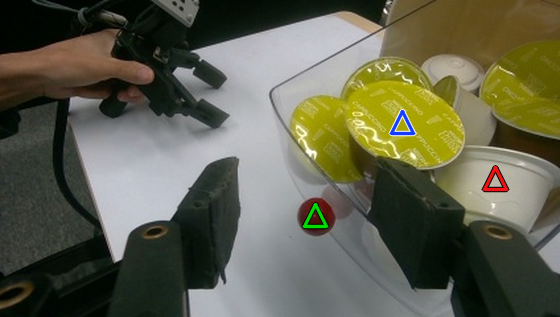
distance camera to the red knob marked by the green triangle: 0.126 m
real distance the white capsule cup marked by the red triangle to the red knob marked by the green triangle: 0.077 m
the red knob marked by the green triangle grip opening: 0.016 m
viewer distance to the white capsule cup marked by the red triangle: 0.119 m
